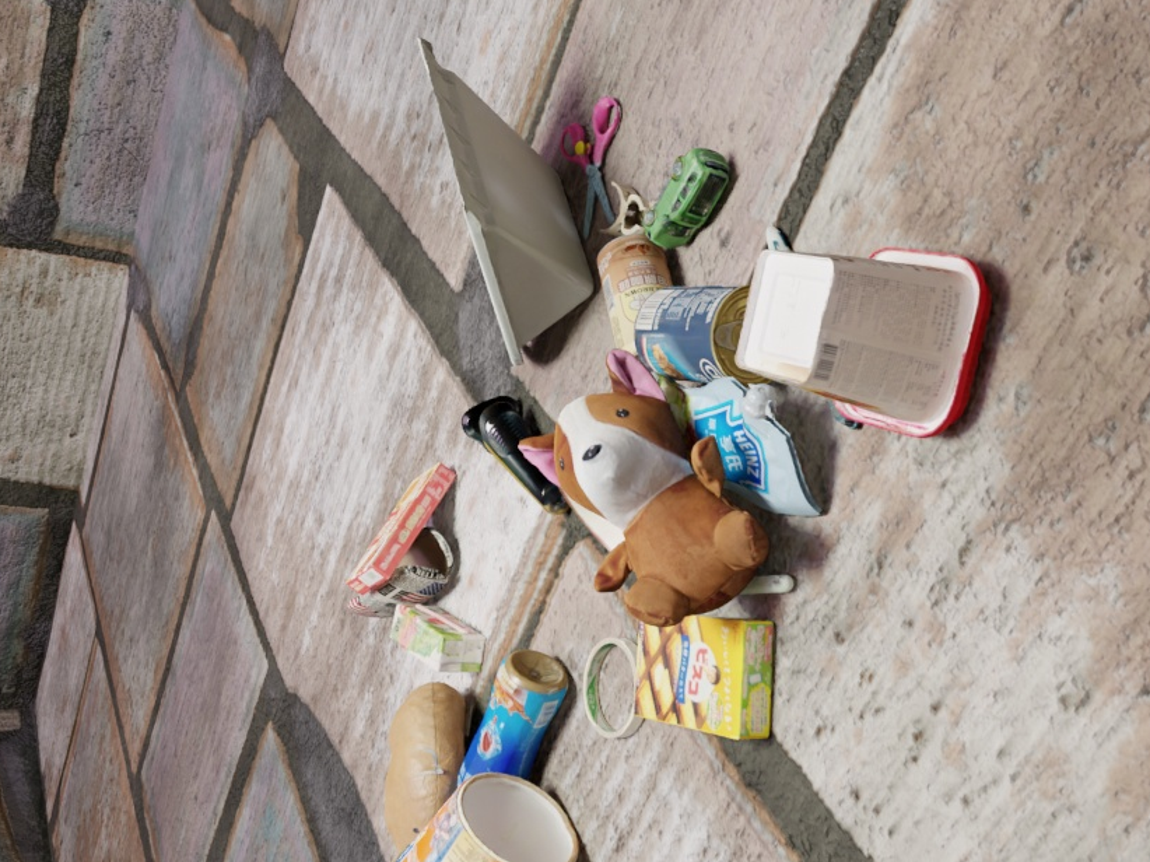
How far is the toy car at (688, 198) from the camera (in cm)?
104.6
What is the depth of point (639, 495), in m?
0.870
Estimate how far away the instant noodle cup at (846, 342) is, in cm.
80.8
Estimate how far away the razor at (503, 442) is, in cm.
124.5
